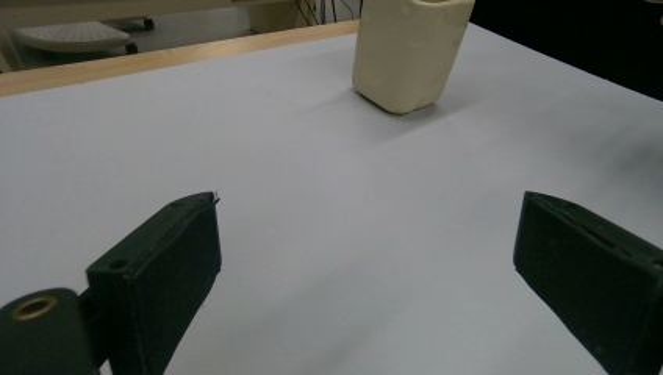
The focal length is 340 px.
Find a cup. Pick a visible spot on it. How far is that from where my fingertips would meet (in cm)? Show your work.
Where the fingertips would meet: at (360, 210), depth ≈ 11.4 cm
Cup: at (410, 47), depth ≈ 29.1 cm
Forward = object depth - fingertip depth = 29.1 - 11.4 = 17.7 cm
Right of the fingertips ≈ 5.8 cm
Down from the fingertips ≈ -12.8 cm
Straight-line distance = √(forward² + right² + down²) = √(17.7² + 5.8² + (-12.8)²) = 22.6 cm
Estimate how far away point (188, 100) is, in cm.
32.7
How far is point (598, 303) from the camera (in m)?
0.07
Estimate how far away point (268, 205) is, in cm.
24.2
